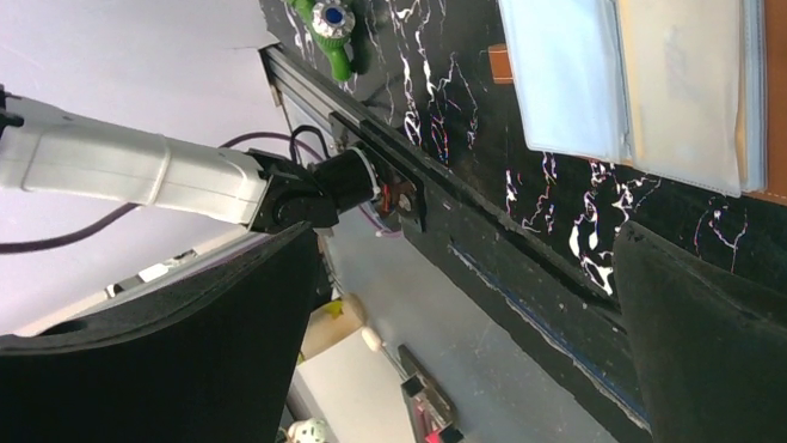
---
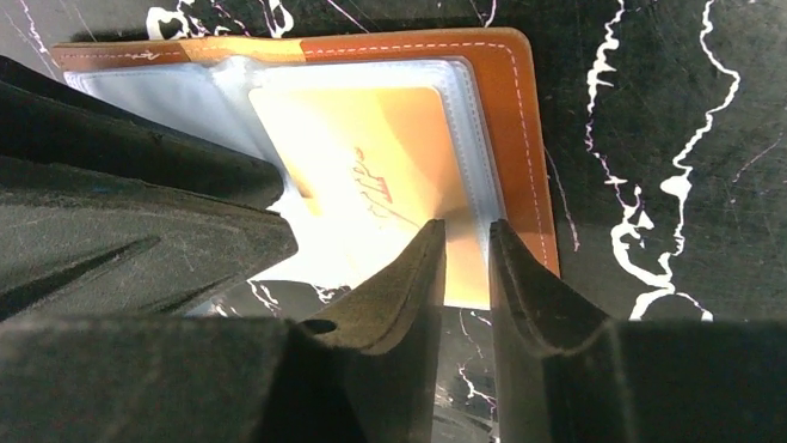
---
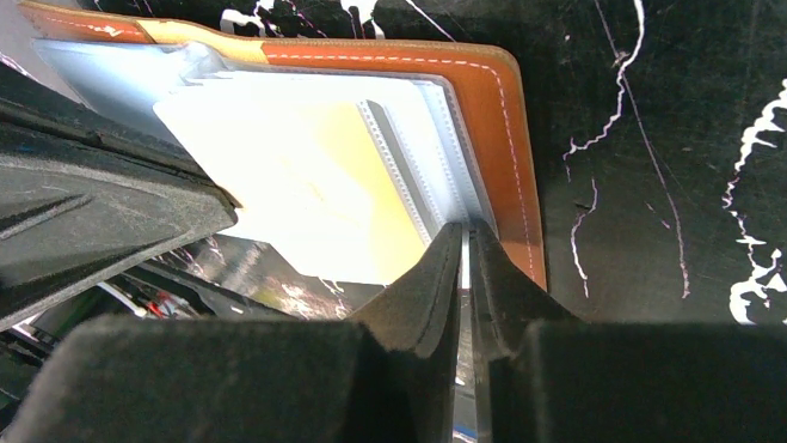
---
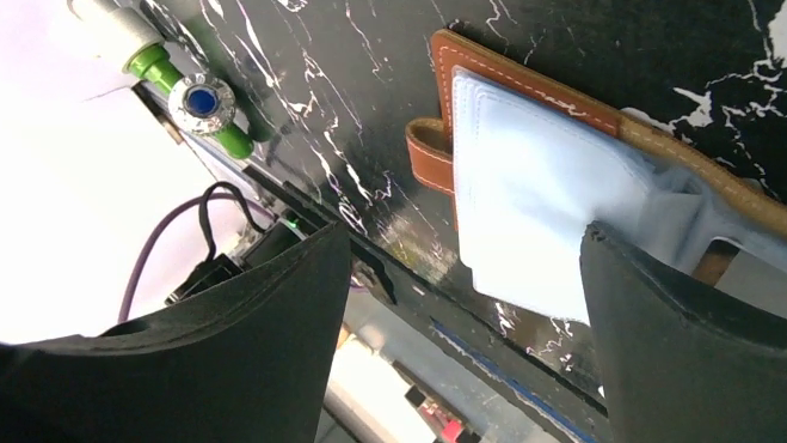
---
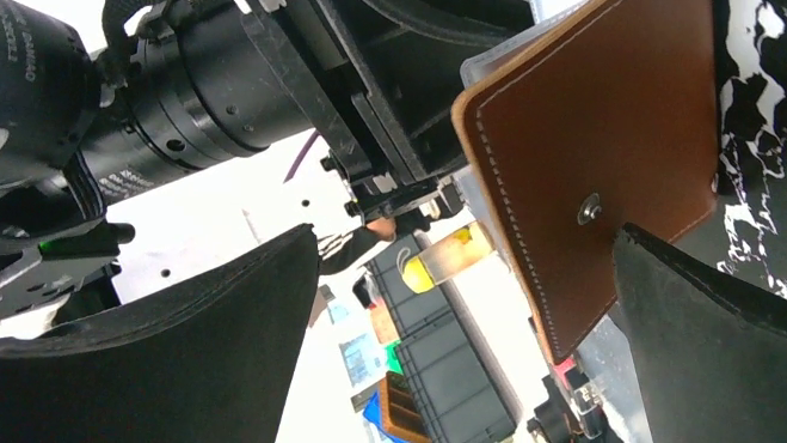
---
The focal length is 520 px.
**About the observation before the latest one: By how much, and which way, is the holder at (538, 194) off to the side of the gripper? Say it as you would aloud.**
Two centimetres right.

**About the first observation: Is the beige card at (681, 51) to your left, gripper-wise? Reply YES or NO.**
NO.

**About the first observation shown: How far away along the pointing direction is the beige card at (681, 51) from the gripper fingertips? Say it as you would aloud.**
Nine centimetres.

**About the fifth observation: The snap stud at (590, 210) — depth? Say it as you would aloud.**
Thirteen centimetres.

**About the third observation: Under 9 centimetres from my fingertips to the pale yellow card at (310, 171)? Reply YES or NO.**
YES.

